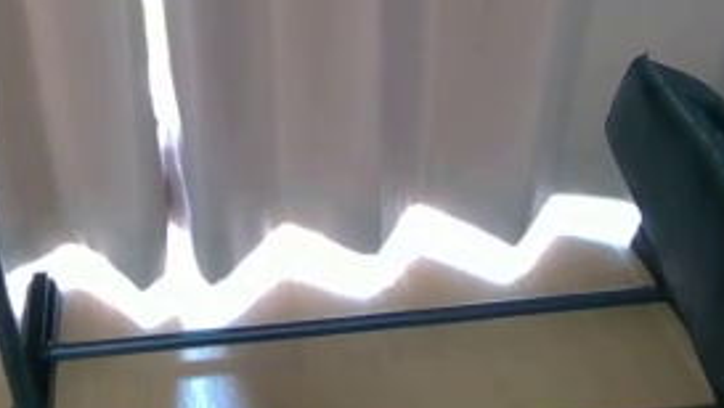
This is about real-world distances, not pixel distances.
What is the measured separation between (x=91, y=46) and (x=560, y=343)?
611mm

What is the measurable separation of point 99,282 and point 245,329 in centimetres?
19.4

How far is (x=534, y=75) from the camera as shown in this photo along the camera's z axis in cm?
93.9

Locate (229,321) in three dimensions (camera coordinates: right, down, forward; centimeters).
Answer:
(-15.8, 13.5, 101.1)

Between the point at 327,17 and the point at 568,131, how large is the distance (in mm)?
347

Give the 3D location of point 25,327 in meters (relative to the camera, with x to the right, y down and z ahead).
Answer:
(-0.385, 0.140, 0.955)

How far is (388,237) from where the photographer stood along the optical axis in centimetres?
107.2

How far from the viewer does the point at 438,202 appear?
1.080 meters

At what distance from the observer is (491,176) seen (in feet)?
3.406

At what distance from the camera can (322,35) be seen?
869 millimetres

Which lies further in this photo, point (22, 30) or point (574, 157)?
point (574, 157)

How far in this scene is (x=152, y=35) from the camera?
81.9 centimetres

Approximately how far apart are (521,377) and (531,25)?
0.379 metres

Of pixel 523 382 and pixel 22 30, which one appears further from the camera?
pixel 523 382

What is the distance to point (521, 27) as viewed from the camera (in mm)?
900

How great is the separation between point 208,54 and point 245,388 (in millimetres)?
369

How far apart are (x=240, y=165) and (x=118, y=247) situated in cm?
18.4

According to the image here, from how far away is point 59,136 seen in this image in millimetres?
921

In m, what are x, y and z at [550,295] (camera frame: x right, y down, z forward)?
(0.215, 0.104, 1.077)

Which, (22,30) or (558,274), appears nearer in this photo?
(22,30)

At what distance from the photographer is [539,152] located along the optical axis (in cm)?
102.7
